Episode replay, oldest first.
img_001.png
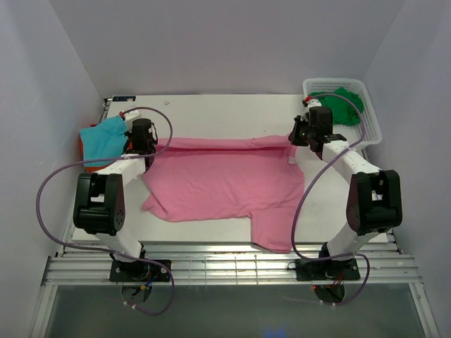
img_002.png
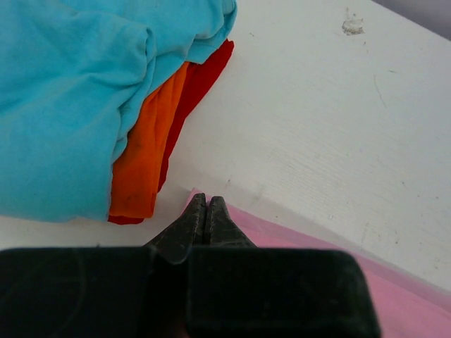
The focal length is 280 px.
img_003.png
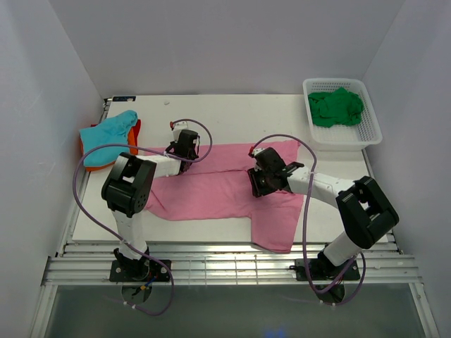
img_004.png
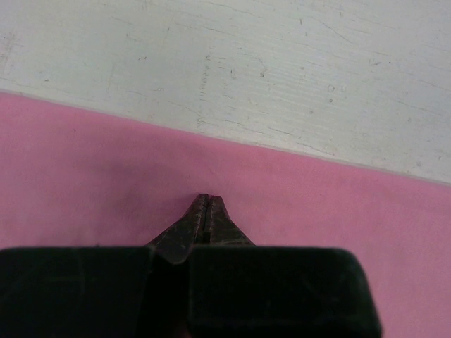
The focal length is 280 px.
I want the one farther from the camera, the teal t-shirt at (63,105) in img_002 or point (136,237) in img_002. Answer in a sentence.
I'd go with point (136,237) in img_002.

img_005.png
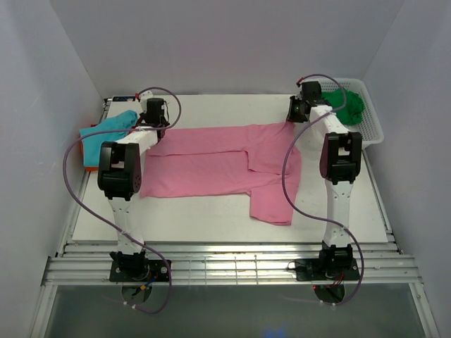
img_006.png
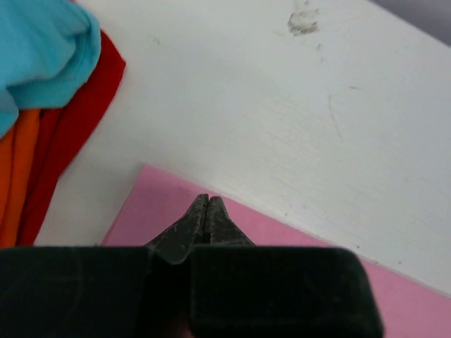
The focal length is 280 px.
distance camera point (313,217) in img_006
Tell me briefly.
Roughly 0.213 m.

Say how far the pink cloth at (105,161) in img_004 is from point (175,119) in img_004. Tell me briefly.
0.044 m

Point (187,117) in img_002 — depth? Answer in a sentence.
Point (187,117) in img_002 sits about 0.275 m away.

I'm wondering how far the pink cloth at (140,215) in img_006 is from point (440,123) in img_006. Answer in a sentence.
The distance is about 0.261 m.

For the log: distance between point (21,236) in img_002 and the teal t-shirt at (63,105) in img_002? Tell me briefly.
Approximately 0.126 m.

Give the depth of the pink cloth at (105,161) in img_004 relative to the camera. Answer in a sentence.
The pink cloth at (105,161) in img_004 sits about 0.150 m away.

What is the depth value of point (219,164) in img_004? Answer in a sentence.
The depth is 0.155 m.

